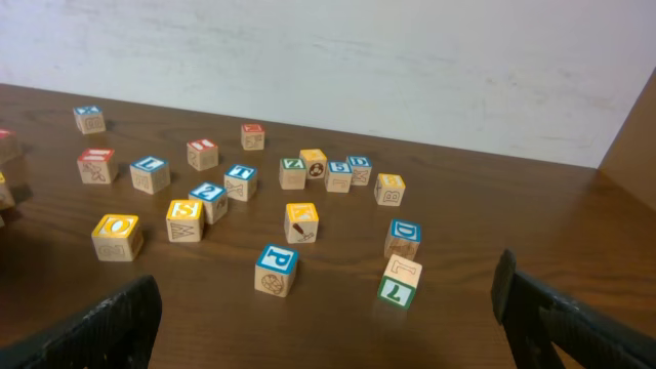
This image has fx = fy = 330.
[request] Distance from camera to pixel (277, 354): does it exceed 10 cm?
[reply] yes
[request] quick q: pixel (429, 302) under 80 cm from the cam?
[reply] yes
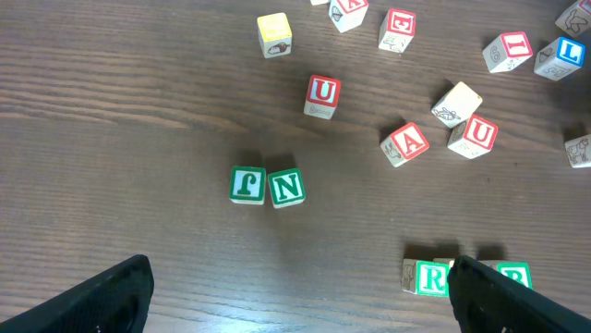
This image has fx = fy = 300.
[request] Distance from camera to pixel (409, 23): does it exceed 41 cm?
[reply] no
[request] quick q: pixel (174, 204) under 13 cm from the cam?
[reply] no
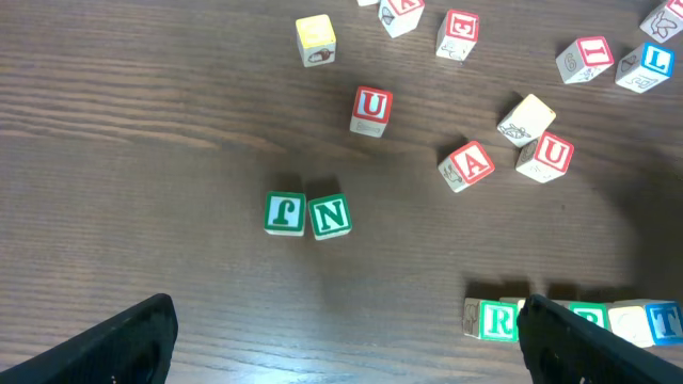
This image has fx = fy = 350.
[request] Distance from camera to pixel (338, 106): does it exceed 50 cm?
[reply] no
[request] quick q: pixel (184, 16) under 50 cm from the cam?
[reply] yes
